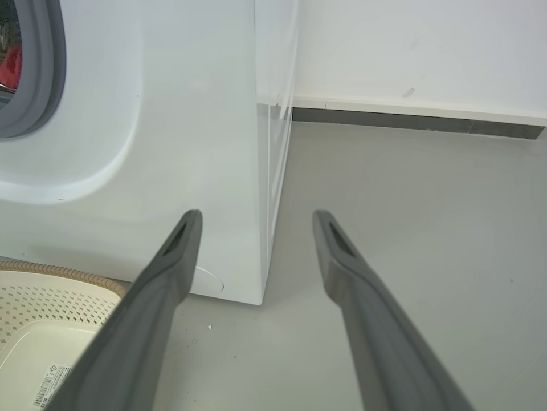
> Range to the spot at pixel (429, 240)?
Approx. 570mm
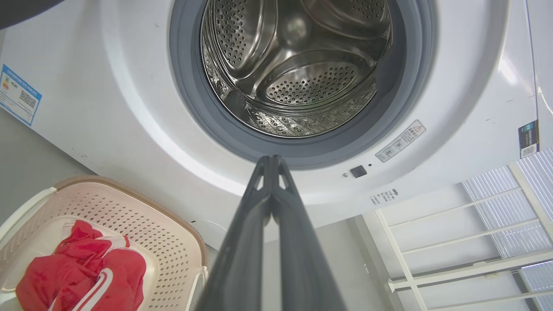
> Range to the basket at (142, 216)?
Approx. 413mm
